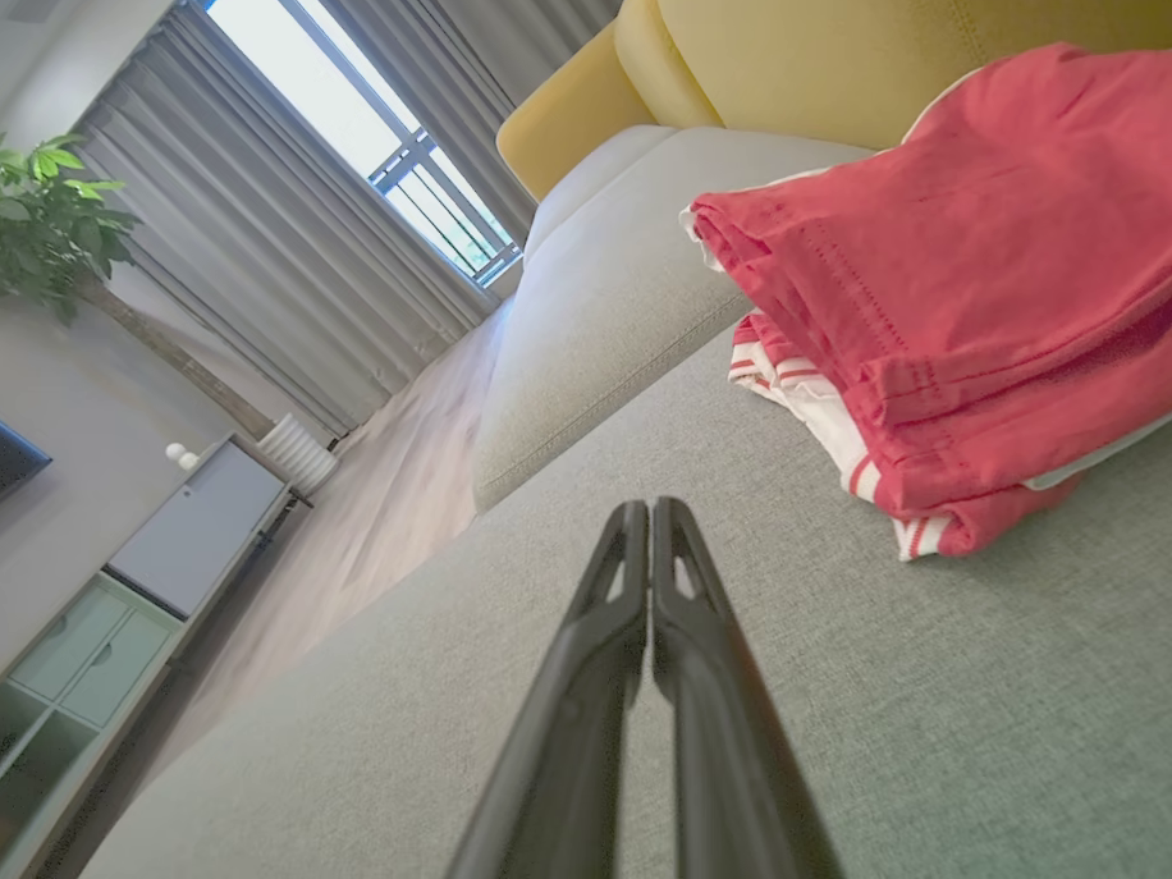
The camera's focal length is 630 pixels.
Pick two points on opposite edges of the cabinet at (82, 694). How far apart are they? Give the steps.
Actual size ≈ 36.2 cm
Endpoints: (29, 645), (123, 732)
Apparent size = sqrt((123 - 29)^2 + (732 - 645)^2) = 128 px
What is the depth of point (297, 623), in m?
1.889
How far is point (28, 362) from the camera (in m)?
2.547
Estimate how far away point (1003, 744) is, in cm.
14.6
